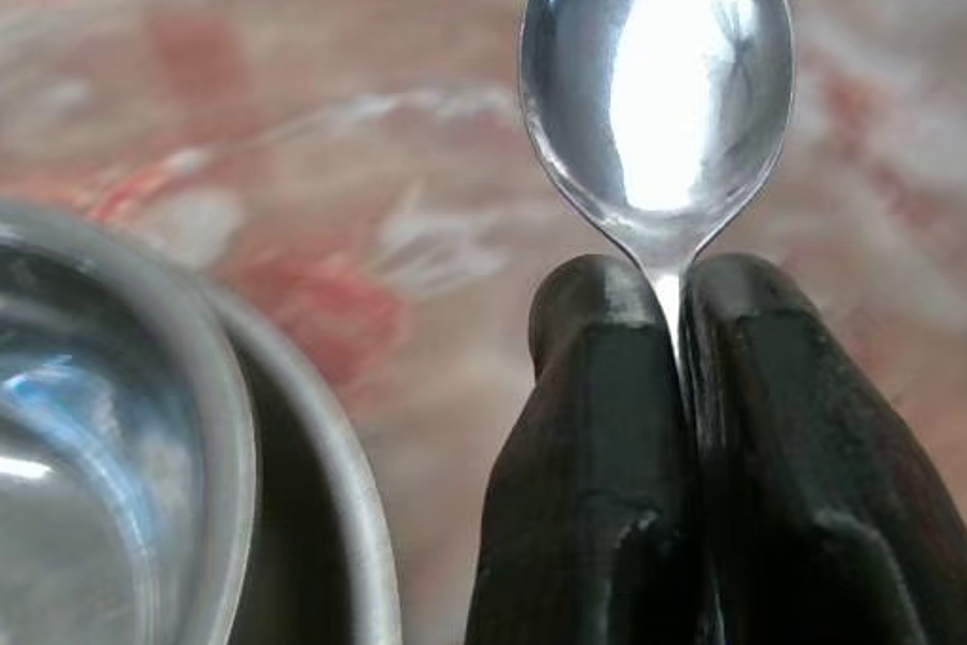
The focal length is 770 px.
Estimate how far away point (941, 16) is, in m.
0.328
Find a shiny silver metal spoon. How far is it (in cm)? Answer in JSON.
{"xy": [656, 40], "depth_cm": 11.3}
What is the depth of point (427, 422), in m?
0.171
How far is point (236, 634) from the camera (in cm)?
9.5
